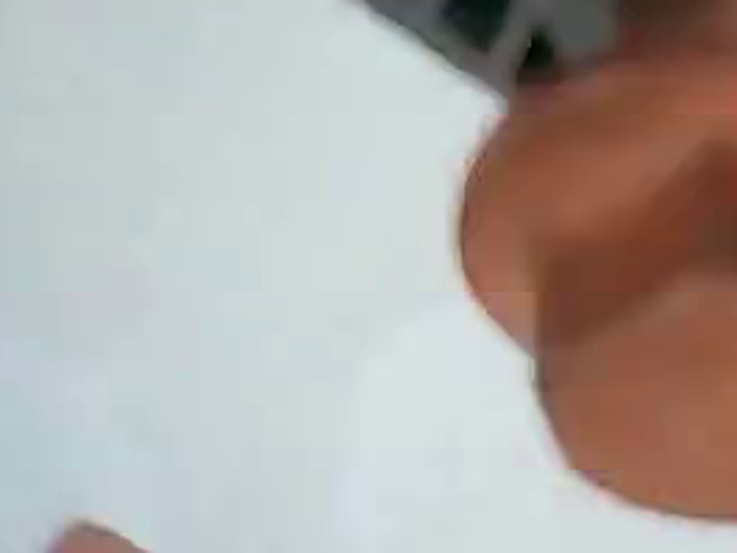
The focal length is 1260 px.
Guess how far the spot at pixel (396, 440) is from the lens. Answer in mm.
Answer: 207 millimeters
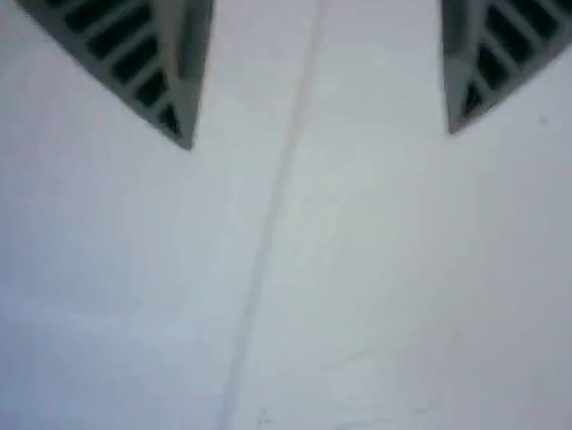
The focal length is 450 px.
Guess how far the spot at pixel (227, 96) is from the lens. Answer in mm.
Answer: 195 millimeters
